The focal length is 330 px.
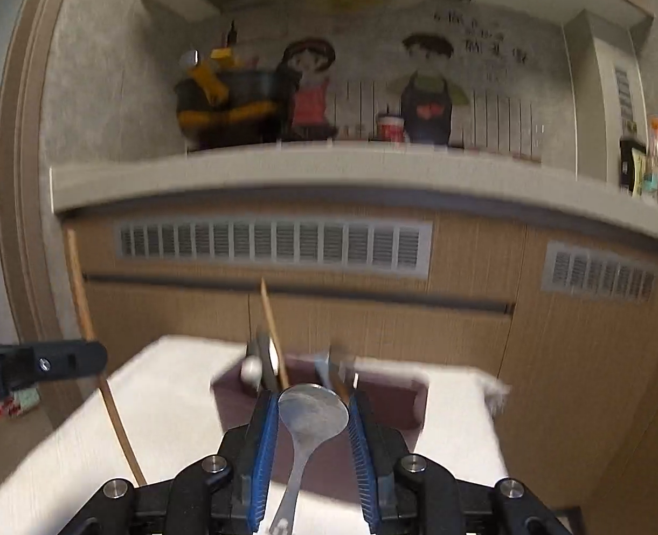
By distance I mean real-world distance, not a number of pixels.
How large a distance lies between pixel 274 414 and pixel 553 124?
120.7cm

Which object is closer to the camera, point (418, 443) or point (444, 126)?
point (418, 443)

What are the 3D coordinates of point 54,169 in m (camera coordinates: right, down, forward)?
(-0.630, -0.260, 0.555)

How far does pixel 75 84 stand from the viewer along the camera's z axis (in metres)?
0.555

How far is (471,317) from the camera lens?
49.0 cm

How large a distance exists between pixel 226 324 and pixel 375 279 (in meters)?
0.278

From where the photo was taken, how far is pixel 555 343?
46.7 centimetres

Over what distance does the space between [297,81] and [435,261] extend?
2.727 feet

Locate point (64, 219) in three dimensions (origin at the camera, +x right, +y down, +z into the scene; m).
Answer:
(-0.617, -0.141, 0.598)

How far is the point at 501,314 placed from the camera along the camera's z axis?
483mm

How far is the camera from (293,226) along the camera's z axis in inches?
20.12

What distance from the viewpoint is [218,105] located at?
2.058 ft

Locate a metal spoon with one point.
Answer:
(312, 412)

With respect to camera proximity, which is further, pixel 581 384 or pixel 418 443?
pixel 581 384

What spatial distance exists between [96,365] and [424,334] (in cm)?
46.8

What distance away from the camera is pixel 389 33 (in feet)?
2.920

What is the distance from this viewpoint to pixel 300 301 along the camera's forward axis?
1.765 feet

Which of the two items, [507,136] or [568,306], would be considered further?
[507,136]
